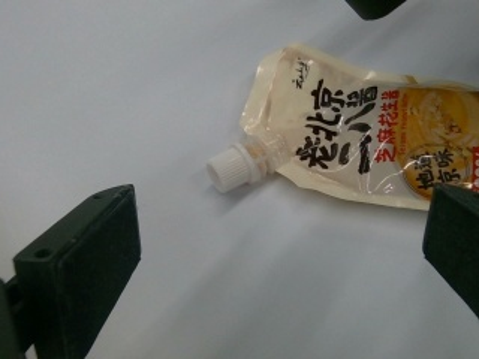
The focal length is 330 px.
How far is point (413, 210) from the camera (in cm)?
14.3
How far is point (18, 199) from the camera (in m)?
0.164
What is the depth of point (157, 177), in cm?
16.5
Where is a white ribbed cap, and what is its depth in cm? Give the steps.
Location: (232, 171)
Edges: (212, 179), (252, 159)
Apparent span = sqrt((252 - 212)^2 + (179 - 159)^2) = 45 px
Physical span: about 2.1 cm
Depth = focal length * physical span / apparent span = 330 * 2.1 / 45 = 15.4 cm
